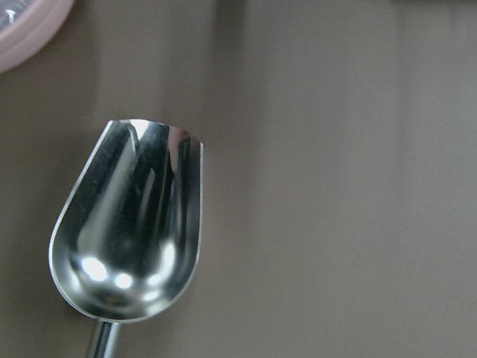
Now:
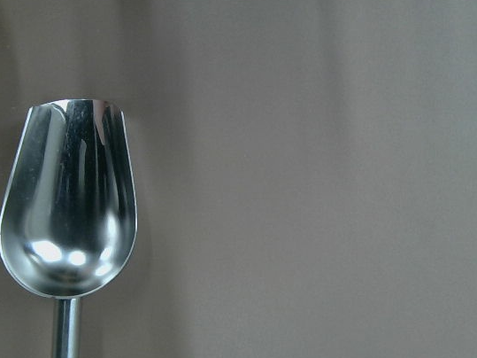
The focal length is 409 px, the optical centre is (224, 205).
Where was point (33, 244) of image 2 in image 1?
[82, 259]
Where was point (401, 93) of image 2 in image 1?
[460, 177]
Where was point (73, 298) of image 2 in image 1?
[115, 322]
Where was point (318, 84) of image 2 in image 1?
[385, 153]
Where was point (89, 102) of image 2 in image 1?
[165, 127]
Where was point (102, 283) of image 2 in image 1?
[149, 312]
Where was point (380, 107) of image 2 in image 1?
[440, 186]
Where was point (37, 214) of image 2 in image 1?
[94, 228]
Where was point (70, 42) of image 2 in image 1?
[156, 67]
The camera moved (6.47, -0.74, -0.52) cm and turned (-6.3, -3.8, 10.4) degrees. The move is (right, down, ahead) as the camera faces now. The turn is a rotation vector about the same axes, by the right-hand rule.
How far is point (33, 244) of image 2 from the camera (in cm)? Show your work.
Match in image 1: (82, 259)
Lens distortion: small
Corrected for the turn = (82, 259) rotated by (6.3, 3.8, -10.4) degrees = (121, 235)
Shift in x = 121 - 33 = 88 px
Pixels from centre = 121 - 224 = -103 px
Depth = (focal length * move right - pixels from centre * move ahead) / shift = (409 * 6.47 - (-103) * (-0.52)) / 88 = (2646.23 - 53.56) / 88 = 2592.67 / 88 = 29.5 cm
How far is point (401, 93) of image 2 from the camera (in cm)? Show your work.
Match in image 1: (460, 177)
Lens distortion: small
Corrected for the turn = (460, 177) rotated by (6.3, 3.8, -10.4) degrees = (489, 82)
Shift in x = 489 - 401 = 88 px
Pixels from centre = 489 - 224 = 265 px
Depth = (focal length * move right - pixels from centre * move ahead) / shift = (409 * 6.47 - 265 * (-0.52)) / 88 = (2646.23 - (-137.8)) / 88 = 2784.03 / 88 = 31.6 cm
